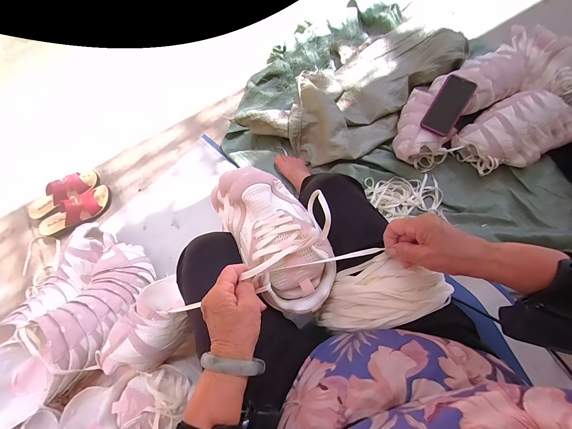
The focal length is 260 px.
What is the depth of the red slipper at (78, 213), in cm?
80.5
